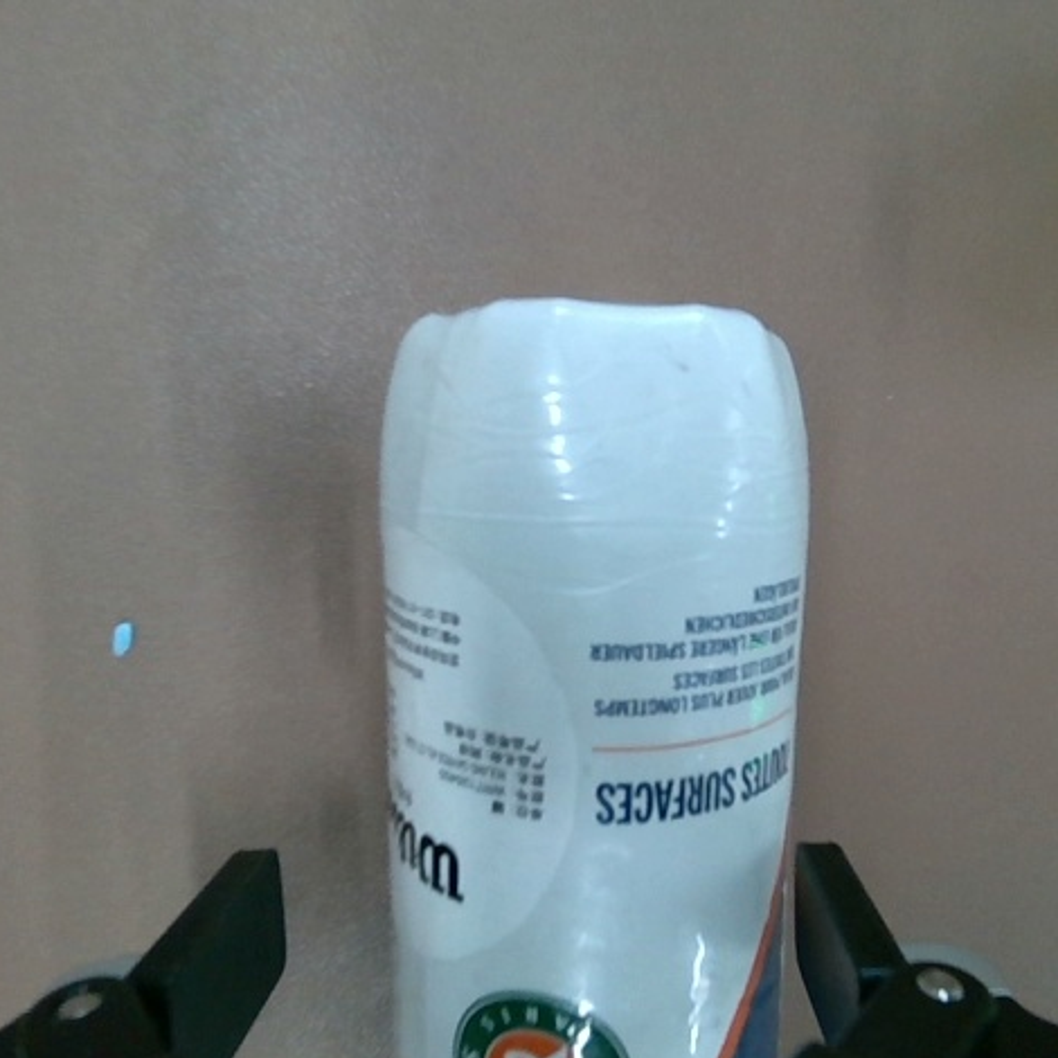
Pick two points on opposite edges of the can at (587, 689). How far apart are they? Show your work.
Physical span ≈ 6.7 cm
Endpoints: (388, 689), (798, 689)
Apparent span = 798 − 388 = 410 px
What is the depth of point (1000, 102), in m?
0.20
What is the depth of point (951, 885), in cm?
22.3
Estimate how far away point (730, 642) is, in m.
0.13
